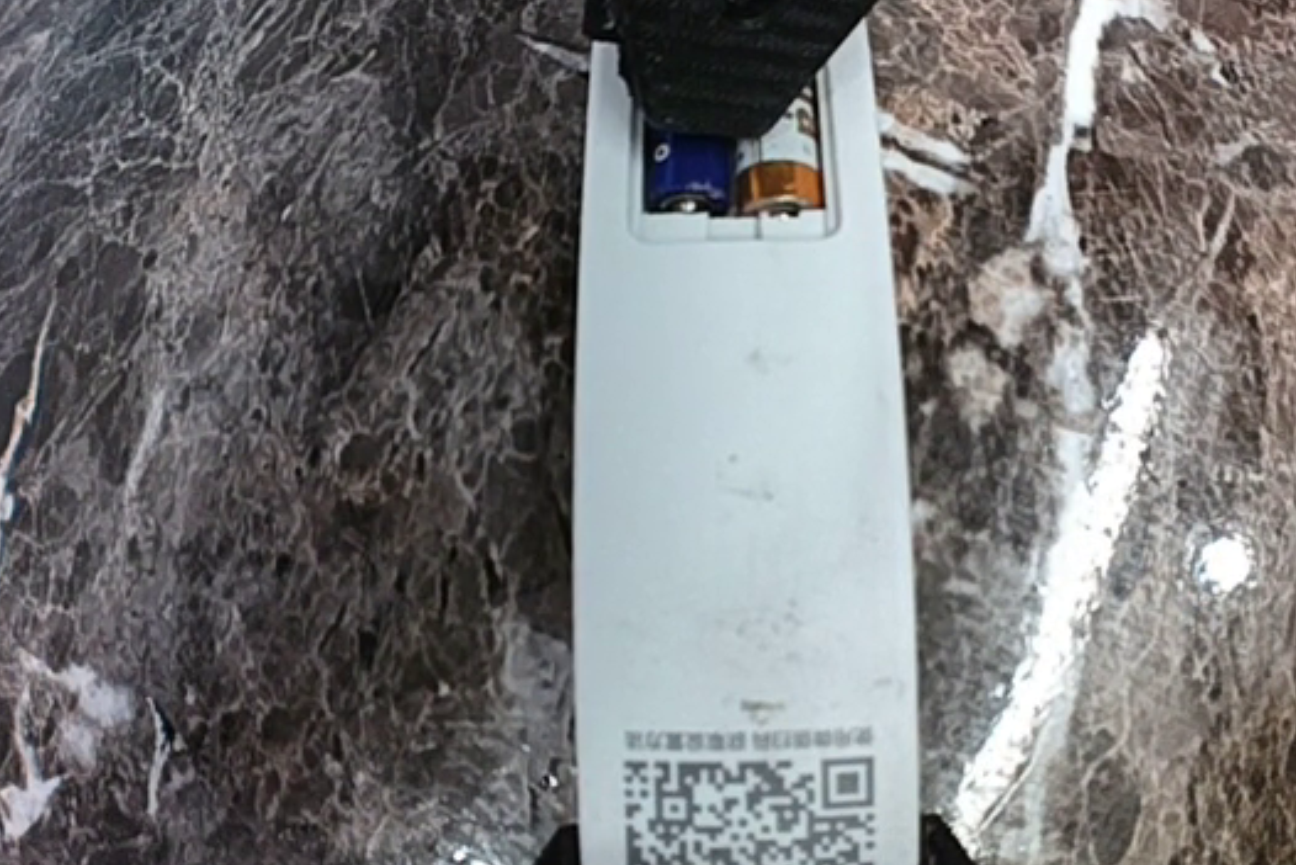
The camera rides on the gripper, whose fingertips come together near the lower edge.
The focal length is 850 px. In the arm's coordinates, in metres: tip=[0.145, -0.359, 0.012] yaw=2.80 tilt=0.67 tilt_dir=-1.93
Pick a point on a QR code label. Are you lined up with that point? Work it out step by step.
QR code label: pixel (750, 853)
Spot straight below the gripper: (753, 859)
Error right in the image ≈ 0.000 m
Error up in the image ≈ 0.005 m
Image right, in the arm's axes = (cos(yaw), sin(yaw)) = (cos(2.80), sin(2.80)) = (-0.942, 0.335)
Image up, in the arm's axes = (-sin(yaw), cos(yaw)) = (-0.335, -0.942)
Move = error right · image right + error up · image up = 0.000 · (-0.942, 0.335) + 0.005 · (-0.335, -0.942) = (-0.002, -0.005) m
Goal = tip + move = (0.145, -0.359) + (-0.002, -0.005) = (0.143, -0.364) m
Length of the move = √((-0.002)² + (-0.005)²) = 0.005 m
Lined up (within 0.02 m)? 0.005 < 0.02, so yes
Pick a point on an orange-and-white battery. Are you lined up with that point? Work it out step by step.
Orange-and-white battery: pixel (779, 163)
Spot straight below the gripper: (753, 859)
Error right in the image ≈ 0.005 m
Error up in the image ≈ 0.081 m
Image right, in the arm's axes = (cos(yaw), sin(yaw)) = (cos(2.80), sin(2.80)) = (-0.942, 0.335)
Image up, in the arm's axes = (-sin(yaw), cos(yaw)) = (-0.335, -0.942)
Move = error right · image right + error up · image up = 0.005 · (-0.942, 0.335) + 0.081 · (-0.335, -0.942) = (-0.032, -0.075) m
Goal = tip + move = (0.145, -0.359) + (-0.032, -0.075) = (0.113, -0.434) m
Length of the move = √((-0.032)² + (-0.075)²) = 0.082 m
Lined up (within 0.02 m)? 0.082 ≥ 0.02, so no
